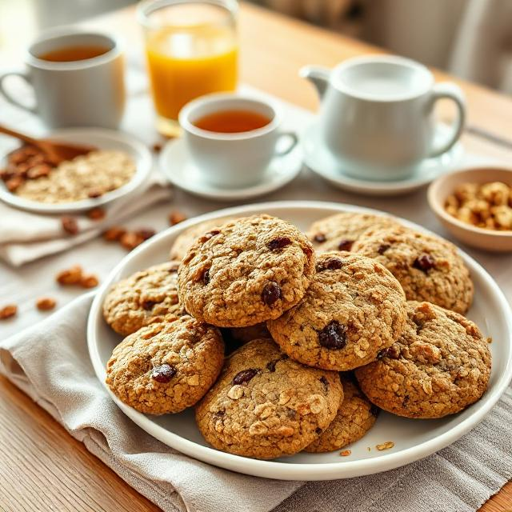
1. What's farther from the viewpoint: the white saucer seen at 374,187 or the stack of cookies?
white saucer
2. Where along the depth axis is the surface at 128,370, counting from the camera? [cm] Roughly is fine. Number only.
71
3. Give me the depth of the surface at 31,297. [cm] Roughly is fine. Number only.
86
4. Estimate the distance that separates the stack of cookies seen at 298,331 and the white saucer seen at 374,187. [cm] Roughly is fine. Number only.
27
5. What distance is the surface at 6,146 from the camera at? [cm] Roughly is fine. Number only.
103
6. Give me the depth of the surface at 354,405. [cm] Roughly is fine. Number only.
70
7. Please give distance of the surface at 6,146 from the surface at 354,405. [cm] Roughly is fine. Number only.
50
